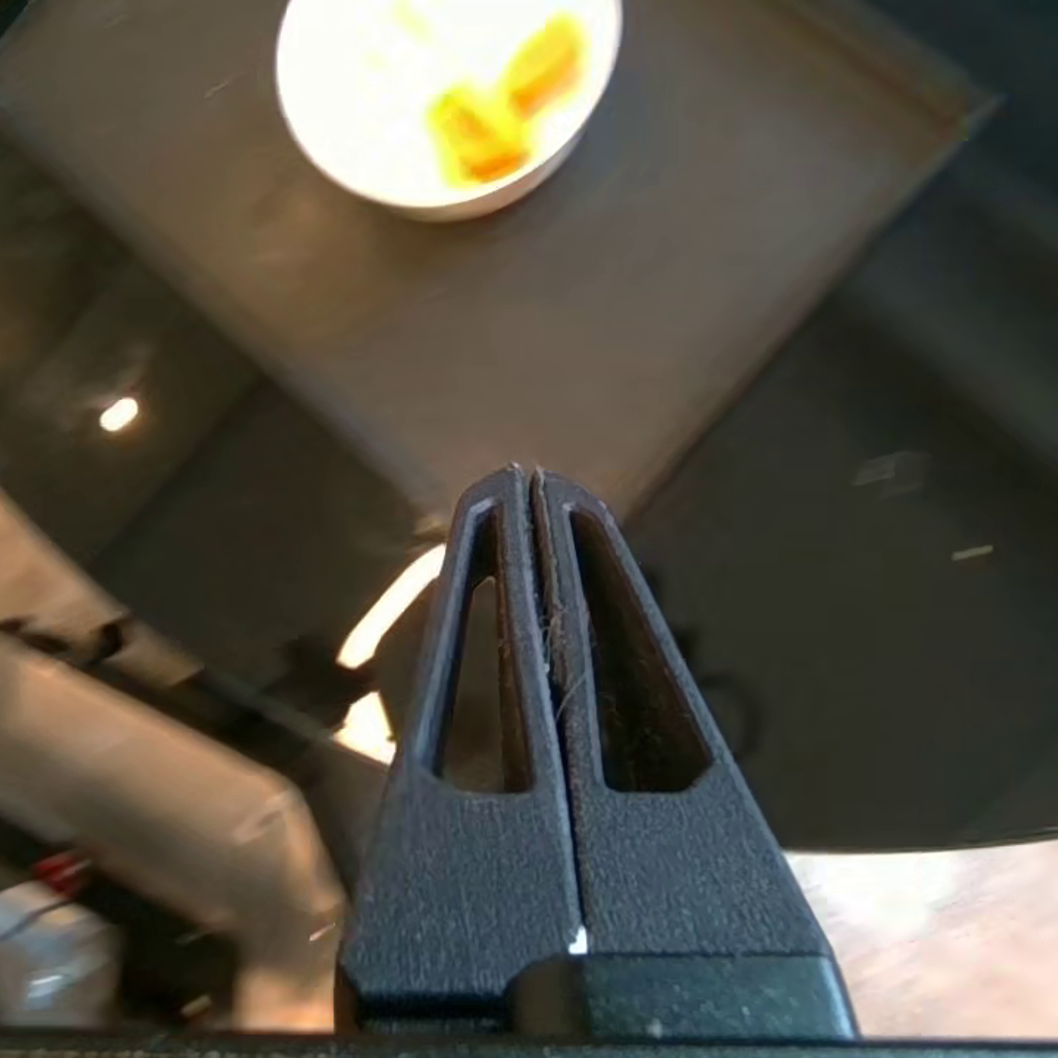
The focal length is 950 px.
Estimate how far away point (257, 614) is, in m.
0.384
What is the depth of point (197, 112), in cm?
39.9
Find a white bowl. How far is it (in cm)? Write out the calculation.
Position in the image: (363, 75)
Opposite edges: (282, 110), (592, 110)
Size in the image = 592 - 282 = 310 px
Physical size ≈ 11.4 cm
Distance = focal length * physical size / size in the image = 950 * 11.4 / 310 = 34.9 cm
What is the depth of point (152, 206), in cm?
40.1
